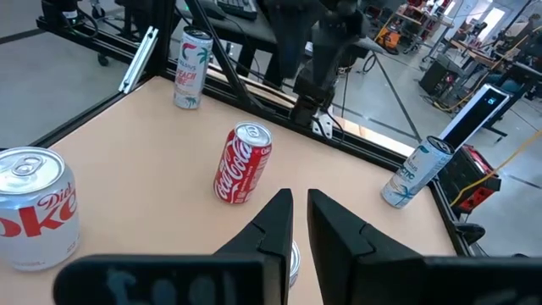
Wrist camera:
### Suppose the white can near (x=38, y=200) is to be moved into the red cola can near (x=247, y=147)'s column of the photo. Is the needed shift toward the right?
Yes.

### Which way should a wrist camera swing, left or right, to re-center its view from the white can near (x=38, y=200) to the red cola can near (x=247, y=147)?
Right.

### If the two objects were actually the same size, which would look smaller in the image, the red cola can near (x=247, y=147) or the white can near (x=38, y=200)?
The red cola can.

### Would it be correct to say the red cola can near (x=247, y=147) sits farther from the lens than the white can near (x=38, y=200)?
Yes.

